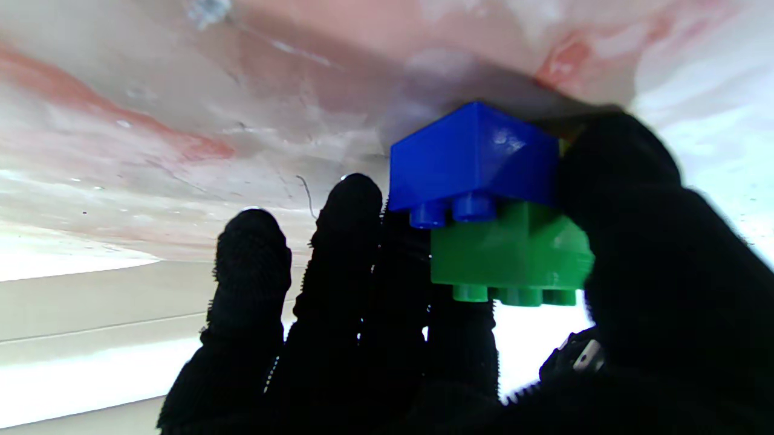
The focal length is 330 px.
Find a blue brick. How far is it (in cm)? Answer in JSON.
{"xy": [476, 161], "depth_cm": 6.8}
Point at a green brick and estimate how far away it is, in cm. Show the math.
Location: (520, 254)
Endpoints: (512, 202), (512, 304)
Size in the image = 304 − 202 = 102 px
Real size ≈ 2.4 cm
Distance from the camera = focal length × real size / size in the image = 330 × 2.4 / 102 = 7.8 cm
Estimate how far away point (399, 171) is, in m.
0.087
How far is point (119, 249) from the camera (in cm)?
30.2
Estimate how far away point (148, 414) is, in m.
0.343
